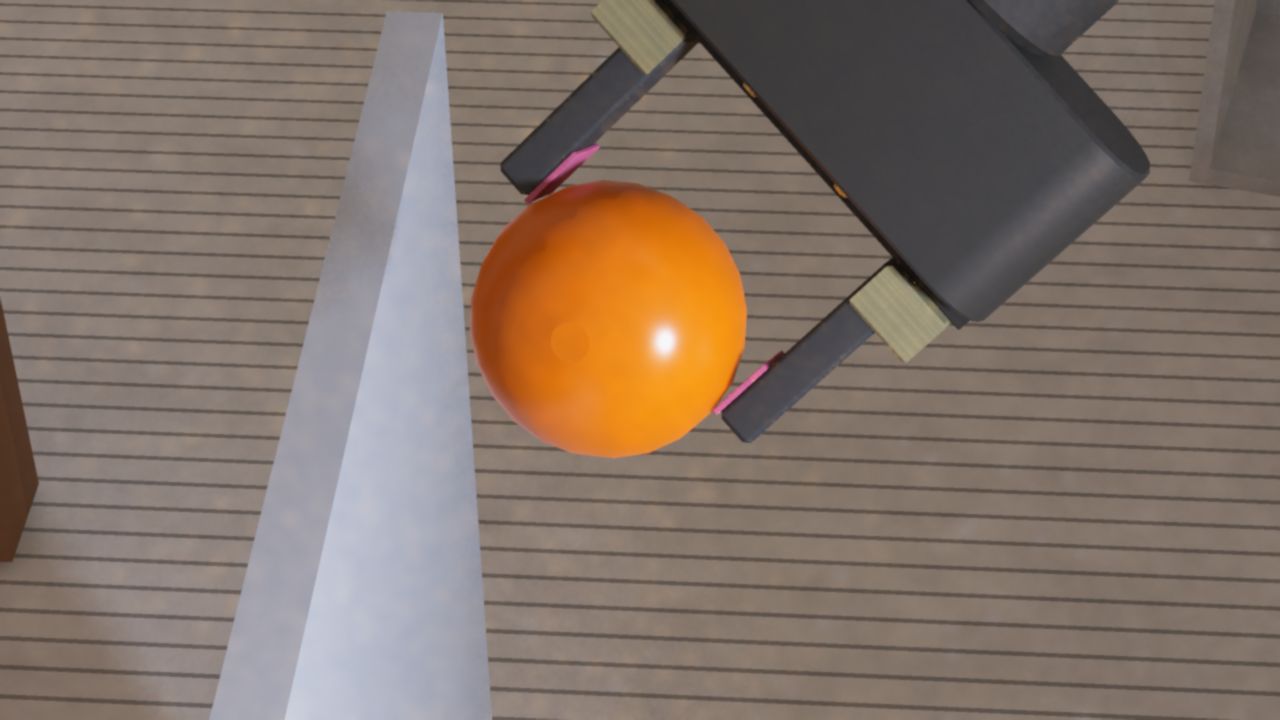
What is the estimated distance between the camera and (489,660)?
1.873 metres

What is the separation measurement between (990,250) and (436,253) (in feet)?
1.160

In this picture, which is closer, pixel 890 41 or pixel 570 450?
pixel 890 41

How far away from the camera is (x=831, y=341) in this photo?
72.5cm

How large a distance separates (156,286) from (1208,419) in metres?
0.799

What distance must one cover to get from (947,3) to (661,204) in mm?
93

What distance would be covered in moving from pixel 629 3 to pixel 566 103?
0.032 metres

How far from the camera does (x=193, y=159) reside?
2.300 metres

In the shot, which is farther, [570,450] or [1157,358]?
[1157,358]

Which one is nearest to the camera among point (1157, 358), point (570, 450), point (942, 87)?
point (942, 87)

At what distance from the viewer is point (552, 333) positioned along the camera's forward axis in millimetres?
715

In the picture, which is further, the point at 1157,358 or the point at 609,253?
the point at 1157,358

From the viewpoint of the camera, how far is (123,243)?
2.217m

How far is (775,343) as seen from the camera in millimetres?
2115

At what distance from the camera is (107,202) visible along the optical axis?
2258mm

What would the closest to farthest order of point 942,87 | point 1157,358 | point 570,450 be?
point 942,87
point 570,450
point 1157,358

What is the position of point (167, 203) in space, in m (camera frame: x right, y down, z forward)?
(-0.376, -0.125, 2.256)

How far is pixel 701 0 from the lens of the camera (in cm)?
70.4

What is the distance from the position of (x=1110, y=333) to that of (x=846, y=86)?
1.453m

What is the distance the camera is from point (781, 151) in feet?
7.538

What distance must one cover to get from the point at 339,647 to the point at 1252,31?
1.710 m

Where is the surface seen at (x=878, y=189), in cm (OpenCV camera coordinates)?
(5.9, -4.2, 70.1)

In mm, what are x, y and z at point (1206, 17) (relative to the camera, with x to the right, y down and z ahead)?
(487, -294, 2436)
